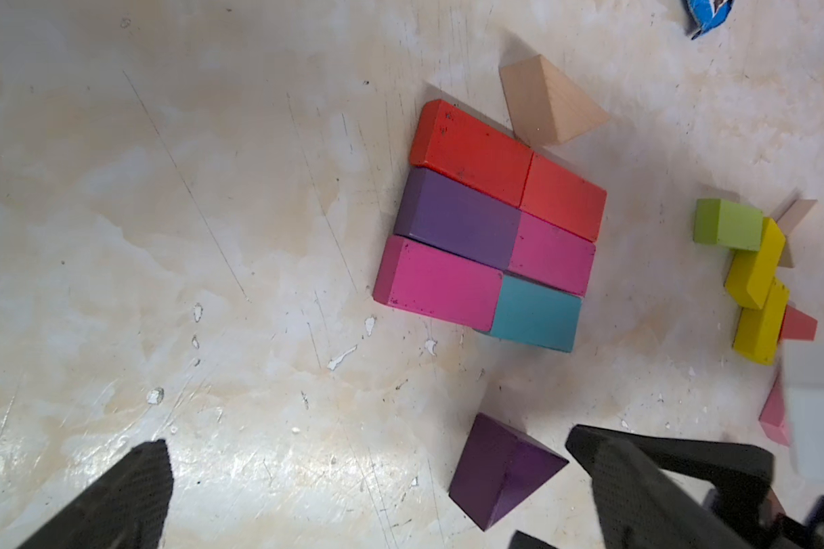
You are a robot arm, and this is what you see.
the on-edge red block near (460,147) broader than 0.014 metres Yes.
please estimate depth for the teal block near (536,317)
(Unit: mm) Around 235 millimetres.
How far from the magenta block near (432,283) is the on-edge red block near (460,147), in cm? Somewhere around 5.9 centimetres.
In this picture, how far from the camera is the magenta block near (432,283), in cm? Depth: 20.4 centimetres.
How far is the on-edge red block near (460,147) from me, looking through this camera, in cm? That's 20.8 centimetres.
